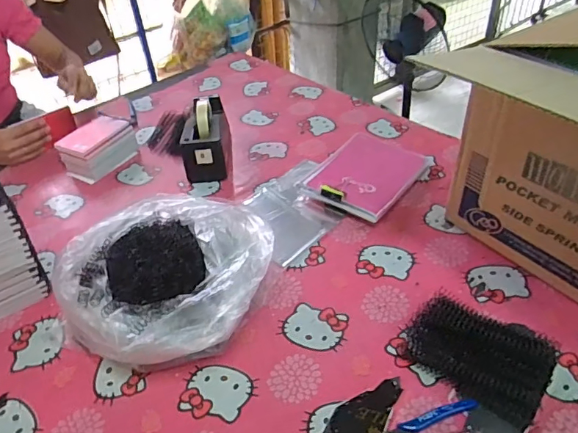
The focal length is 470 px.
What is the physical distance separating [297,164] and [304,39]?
145.7cm

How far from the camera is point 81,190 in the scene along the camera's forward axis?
0.928 m

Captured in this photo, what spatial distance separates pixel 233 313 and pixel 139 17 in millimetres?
1563

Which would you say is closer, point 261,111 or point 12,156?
point 12,156

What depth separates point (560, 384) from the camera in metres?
0.564

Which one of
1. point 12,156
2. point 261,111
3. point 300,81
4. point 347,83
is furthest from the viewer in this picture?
point 347,83

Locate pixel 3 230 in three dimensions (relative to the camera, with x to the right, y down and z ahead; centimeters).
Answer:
(-37.6, 1.8, 61.0)

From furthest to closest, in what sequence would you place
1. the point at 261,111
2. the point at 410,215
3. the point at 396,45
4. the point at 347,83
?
the point at 347,83
the point at 396,45
the point at 261,111
the point at 410,215

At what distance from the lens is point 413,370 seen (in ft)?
1.937

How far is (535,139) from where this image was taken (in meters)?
0.599

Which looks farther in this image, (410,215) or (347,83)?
(347,83)

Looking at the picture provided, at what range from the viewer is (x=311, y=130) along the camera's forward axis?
1.060 m

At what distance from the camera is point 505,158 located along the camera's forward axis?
647 mm

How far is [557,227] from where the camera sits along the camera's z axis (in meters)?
0.630

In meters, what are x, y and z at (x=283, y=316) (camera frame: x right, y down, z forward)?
(-0.008, 0.141, 0.663)

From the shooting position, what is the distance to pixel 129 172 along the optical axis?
956 millimetres

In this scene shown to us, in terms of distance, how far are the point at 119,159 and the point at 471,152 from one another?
68.4 cm

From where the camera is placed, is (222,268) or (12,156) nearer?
(222,268)

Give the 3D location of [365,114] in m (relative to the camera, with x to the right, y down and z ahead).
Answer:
(0.177, -0.236, 1.103)

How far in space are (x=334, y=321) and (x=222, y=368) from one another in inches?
6.44

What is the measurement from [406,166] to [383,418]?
1.661 feet

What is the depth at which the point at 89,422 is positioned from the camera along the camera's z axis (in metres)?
0.556

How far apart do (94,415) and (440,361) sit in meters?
0.425
